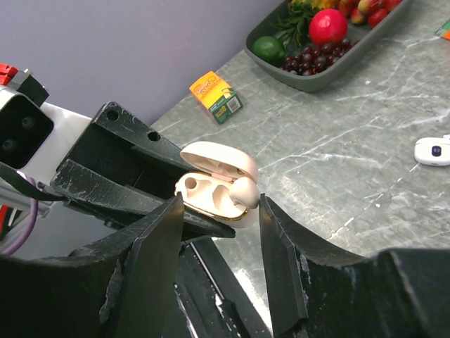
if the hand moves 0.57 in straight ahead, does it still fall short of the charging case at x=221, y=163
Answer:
yes
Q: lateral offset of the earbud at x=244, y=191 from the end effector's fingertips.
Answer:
For the earbud at x=244, y=191: 0.5 in right.
